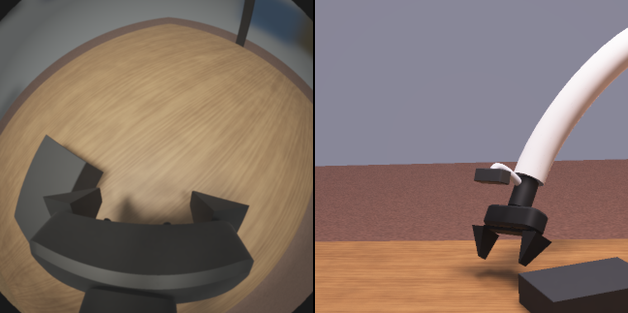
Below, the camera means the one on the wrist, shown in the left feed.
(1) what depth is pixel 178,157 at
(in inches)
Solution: 7.0 inches
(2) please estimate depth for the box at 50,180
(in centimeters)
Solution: 13.1 centimeters
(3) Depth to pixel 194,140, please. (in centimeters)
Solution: 18.6 centimeters
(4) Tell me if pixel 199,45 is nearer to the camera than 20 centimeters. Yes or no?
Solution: No
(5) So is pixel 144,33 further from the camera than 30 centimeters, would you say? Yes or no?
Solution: Yes
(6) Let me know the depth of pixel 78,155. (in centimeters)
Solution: 19.5 centimeters
